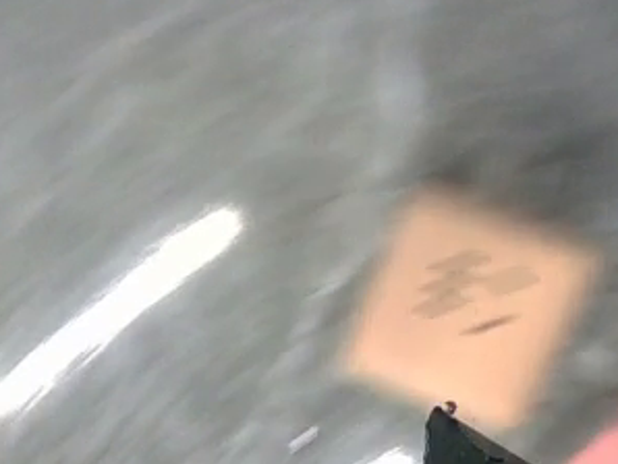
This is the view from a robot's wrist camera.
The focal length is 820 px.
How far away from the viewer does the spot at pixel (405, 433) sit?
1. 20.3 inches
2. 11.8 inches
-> 2. 11.8 inches
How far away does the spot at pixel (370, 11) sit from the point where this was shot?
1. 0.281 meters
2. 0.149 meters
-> 1. 0.281 meters
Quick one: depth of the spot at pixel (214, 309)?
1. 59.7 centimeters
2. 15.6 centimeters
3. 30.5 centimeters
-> 3. 30.5 centimeters
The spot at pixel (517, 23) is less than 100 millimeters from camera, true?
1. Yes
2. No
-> 2. No
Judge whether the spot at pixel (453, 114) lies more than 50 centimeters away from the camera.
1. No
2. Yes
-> 1. No
